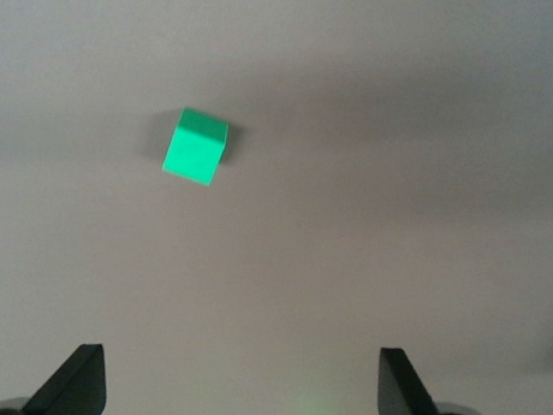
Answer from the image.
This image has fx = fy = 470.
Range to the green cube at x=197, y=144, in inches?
12.5 in

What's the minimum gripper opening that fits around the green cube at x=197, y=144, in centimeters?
3.5 cm

